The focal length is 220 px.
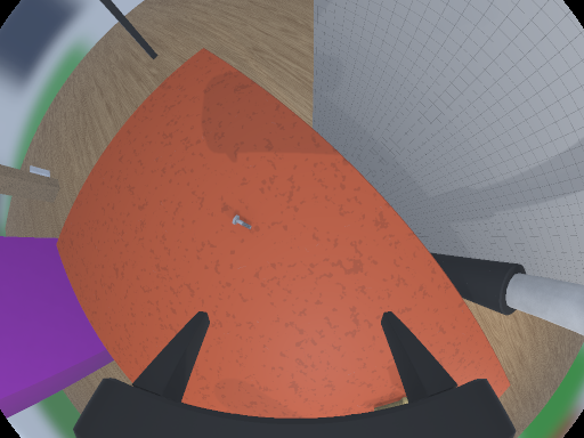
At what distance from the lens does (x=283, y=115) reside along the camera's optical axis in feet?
0.91

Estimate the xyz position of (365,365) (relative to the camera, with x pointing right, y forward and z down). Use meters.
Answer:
(0.103, 0.244, 0.206)

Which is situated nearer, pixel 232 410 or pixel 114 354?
pixel 232 410

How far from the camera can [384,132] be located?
0.64 meters

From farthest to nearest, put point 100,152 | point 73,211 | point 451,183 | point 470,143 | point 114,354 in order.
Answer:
point 100,152
point 451,183
point 470,143
point 73,211
point 114,354

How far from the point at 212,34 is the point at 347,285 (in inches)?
80.88

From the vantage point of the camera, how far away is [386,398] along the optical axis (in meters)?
0.23

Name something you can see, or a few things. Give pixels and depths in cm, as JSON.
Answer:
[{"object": "bolt", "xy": [240, 221], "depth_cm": 26.2}]

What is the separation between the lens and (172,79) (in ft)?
0.99

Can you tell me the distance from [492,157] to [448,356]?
420mm

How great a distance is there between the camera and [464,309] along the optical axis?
0.24 meters

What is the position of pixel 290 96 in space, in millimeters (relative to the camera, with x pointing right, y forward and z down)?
(-10, 1164, -738)

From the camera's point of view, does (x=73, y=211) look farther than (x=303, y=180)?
Yes

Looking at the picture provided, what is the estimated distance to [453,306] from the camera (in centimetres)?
23.9

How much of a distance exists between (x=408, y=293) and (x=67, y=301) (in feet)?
3.90

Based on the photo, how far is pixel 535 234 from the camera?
29.6 centimetres

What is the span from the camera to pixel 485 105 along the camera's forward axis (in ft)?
0.84

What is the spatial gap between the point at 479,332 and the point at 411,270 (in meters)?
0.20
